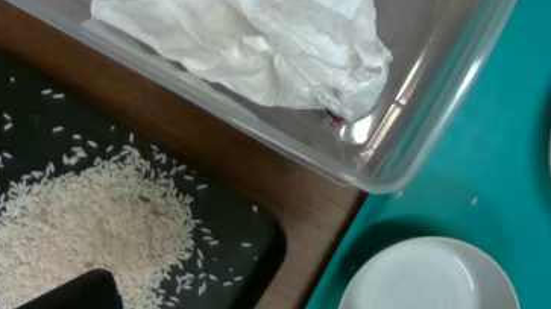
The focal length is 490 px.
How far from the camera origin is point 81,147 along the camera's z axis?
35.8cm

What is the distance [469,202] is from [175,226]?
210 millimetres

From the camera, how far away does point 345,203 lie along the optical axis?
1.163ft

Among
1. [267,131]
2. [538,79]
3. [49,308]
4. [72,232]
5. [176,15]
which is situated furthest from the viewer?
[72,232]

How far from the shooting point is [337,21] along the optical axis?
0.29 m

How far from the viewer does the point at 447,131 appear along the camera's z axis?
0.34 meters

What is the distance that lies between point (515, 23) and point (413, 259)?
0.618ft

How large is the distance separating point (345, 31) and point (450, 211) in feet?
0.51

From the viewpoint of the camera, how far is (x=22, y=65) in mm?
356

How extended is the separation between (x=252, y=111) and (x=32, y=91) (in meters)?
0.15

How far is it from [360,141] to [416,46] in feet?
0.26

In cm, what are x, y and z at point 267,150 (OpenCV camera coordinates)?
(-0.4, -0.3, 35.4)

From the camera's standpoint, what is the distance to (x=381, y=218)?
351 millimetres

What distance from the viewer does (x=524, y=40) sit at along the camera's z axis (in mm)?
333

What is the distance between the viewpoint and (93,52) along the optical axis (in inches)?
13.95

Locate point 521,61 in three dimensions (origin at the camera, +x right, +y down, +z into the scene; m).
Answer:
(0.180, -0.068, 0.335)

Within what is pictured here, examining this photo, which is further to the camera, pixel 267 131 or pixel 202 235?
pixel 202 235

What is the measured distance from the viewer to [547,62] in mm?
333

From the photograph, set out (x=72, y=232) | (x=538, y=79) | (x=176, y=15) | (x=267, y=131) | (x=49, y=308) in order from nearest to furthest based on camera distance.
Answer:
1. (x=49, y=308)
2. (x=267, y=131)
3. (x=176, y=15)
4. (x=538, y=79)
5. (x=72, y=232)

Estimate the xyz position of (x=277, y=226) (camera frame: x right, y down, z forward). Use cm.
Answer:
(0.3, 5.1, 35.8)

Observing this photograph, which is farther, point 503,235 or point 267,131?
point 503,235

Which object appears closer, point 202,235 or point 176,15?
point 176,15

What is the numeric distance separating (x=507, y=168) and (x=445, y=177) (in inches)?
1.88
